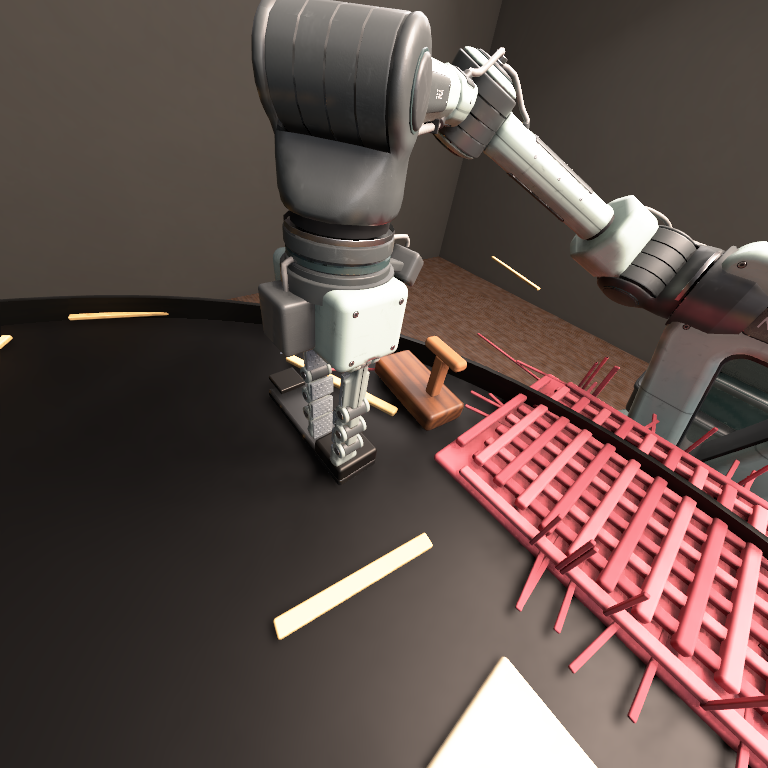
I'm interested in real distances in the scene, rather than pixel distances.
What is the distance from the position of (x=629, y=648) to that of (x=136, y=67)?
6.801 ft

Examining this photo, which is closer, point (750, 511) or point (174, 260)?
point (750, 511)

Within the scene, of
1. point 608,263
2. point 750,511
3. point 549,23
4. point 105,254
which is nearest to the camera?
point 750,511

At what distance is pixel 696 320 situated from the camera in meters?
0.428

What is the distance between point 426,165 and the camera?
92.61 inches

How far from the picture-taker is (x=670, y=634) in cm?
25.7

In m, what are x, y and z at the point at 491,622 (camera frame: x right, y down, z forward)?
(0.087, 0.193, 0.257)

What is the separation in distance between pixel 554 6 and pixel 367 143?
283.6 centimetres

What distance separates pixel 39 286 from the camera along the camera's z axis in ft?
4.592

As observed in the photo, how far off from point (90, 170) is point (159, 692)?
1861 mm

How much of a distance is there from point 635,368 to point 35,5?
3104 millimetres

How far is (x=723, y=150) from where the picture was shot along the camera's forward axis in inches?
61.06

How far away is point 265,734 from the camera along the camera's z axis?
0.197m

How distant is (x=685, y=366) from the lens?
45.9cm

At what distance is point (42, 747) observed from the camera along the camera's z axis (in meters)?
0.182

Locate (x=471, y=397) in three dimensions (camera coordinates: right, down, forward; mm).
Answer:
(126, 19, 457)

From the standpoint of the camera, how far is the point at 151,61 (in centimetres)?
123.6

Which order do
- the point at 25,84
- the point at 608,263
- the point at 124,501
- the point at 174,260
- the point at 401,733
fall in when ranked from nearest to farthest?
the point at 401,733, the point at 124,501, the point at 608,263, the point at 25,84, the point at 174,260

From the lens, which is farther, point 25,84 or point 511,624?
point 25,84

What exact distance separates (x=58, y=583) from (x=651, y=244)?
745mm

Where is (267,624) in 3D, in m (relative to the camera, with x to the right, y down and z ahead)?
(-0.087, 0.179, 0.237)

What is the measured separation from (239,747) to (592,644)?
25.5cm
